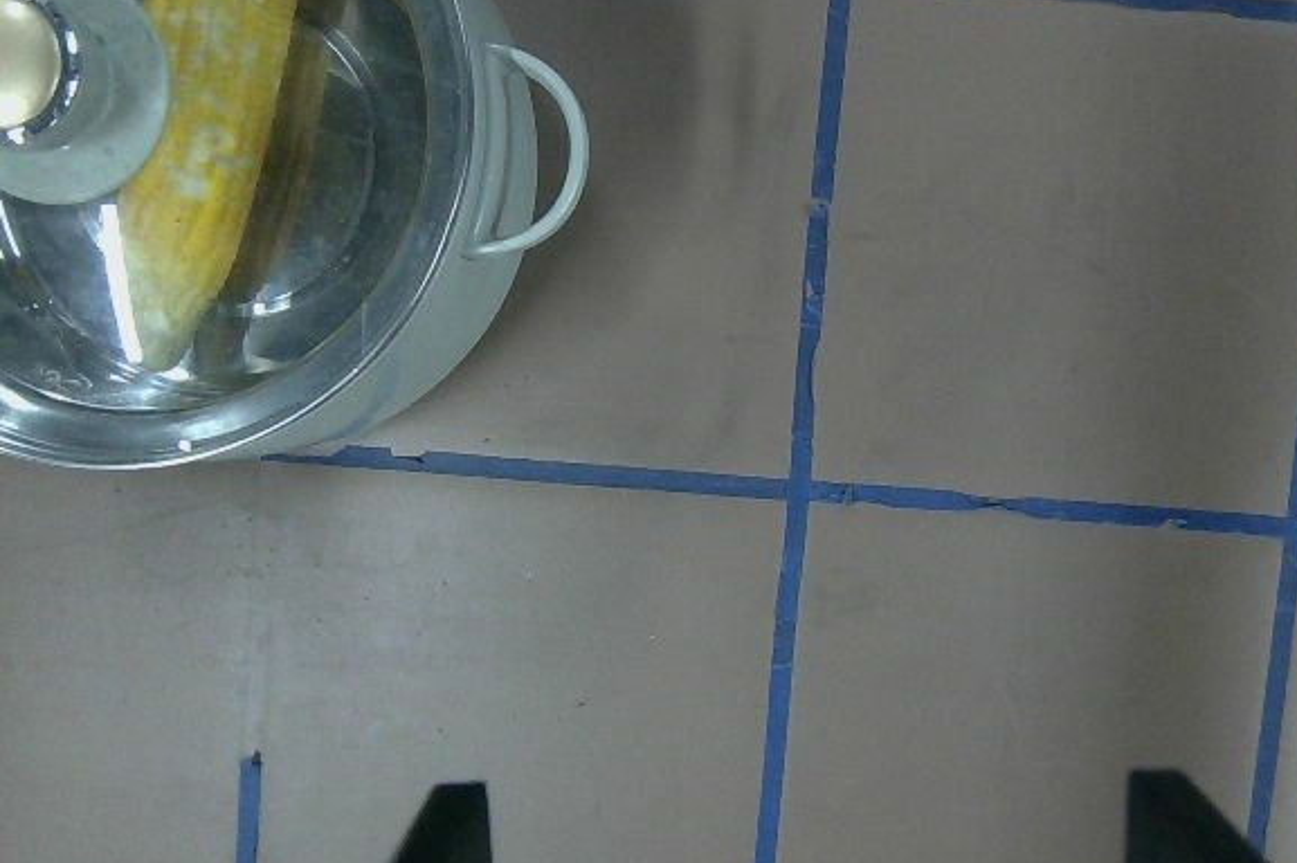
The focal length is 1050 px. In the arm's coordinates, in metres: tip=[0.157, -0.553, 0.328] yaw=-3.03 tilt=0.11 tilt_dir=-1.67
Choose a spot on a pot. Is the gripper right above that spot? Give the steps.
Pot: pixel (484, 300)
Where the gripper would land: (737, 542)
Offset right in the image ~ -0.098 m
Offset up in the image ~ 0.108 m
Image right, in the arm's axes = (cos(yaw), sin(yaw)) = (cos(-3.03), sin(-3.03)) = (-0.994, -0.111)
Image up, in the arm's axes = (-sin(yaw), cos(yaw)) = (0.111, -0.994)
Move = offset right * image right + offset up * image up = -0.098 * (-0.994, -0.111) + 0.108 * (0.111, -0.994) = (0.109, -0.096) m
New position = tip + move = (0.157, -0.553) + (0.109, -0.096) = (0.266, -0.649) m
Length of the move = sqrt(0.109**2 + (-0.096)**2) = 0.145 m
Lined up (within 0.02 m)? 0.145 >= 0.02, so no
